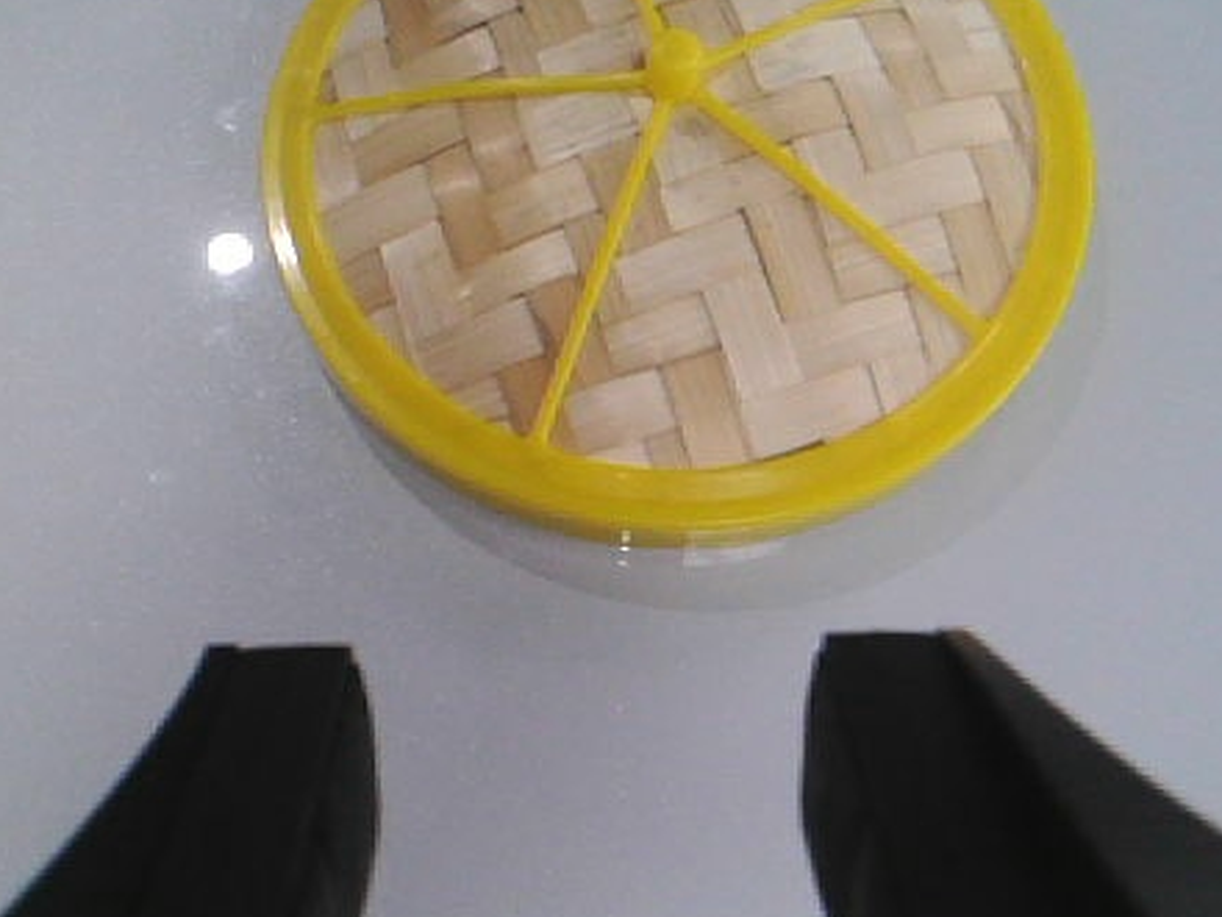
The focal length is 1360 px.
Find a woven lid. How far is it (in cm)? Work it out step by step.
Location: (679, 140)
Edge pixels: (268, 177), (1087, 177)
Apparent size = 1087 − 268 = 819 px
Physical size ≈ 21.5 cm
Distance = focal length × physical size ÷ apparent size = 1360 × 21.5 ÷ 819 = 35.7 cm
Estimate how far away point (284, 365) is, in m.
0.362
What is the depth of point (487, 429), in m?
0.332
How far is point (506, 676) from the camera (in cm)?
32.6
